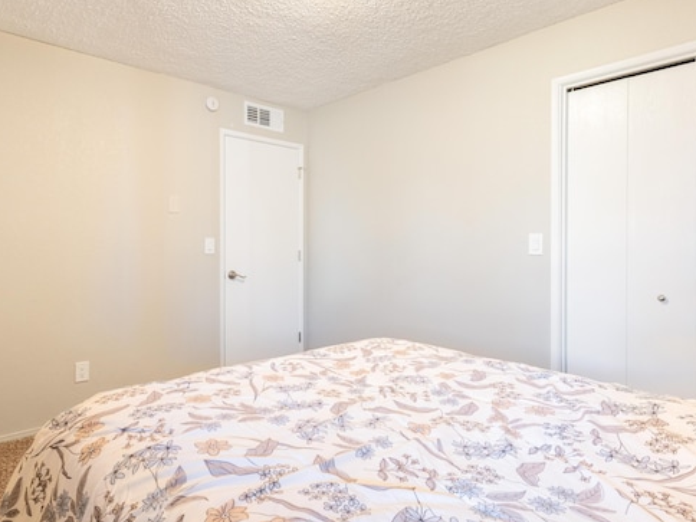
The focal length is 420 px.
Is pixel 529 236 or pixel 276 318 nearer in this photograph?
pixel 529 236

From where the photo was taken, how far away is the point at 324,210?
11.7 feet

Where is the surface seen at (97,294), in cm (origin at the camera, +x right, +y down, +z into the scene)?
(-158, 21, 256)

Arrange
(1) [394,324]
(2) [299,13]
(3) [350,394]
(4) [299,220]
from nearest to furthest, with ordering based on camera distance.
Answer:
1. (3) [350,394]
2. (2) [299,13]
3. (1) [394,324]
4. (4) [299,220]

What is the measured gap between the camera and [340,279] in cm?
346

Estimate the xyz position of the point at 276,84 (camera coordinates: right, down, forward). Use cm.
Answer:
(-52, -127, 305)

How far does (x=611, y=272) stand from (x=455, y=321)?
2.93 ft

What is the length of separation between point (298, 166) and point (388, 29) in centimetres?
149

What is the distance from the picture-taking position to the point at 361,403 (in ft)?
3.94

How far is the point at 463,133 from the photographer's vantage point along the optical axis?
2.70m

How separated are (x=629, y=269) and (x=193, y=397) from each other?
210 centimetres

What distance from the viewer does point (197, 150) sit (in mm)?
3001

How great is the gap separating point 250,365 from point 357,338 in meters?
1.85

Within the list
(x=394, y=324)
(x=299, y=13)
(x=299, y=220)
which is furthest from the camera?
(x=299, y=220)

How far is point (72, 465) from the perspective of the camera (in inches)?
34.1

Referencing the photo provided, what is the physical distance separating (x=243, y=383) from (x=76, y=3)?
6.65 feet

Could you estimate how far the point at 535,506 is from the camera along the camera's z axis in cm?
73

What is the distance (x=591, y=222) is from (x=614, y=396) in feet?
4.06

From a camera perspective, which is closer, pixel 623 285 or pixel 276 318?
pixel 623 285

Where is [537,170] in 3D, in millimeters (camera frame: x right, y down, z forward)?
(1032, -494, 2401)

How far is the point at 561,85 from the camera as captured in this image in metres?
2.34

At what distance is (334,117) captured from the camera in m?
3.47

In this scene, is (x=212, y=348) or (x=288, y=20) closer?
(x=288, y=20)
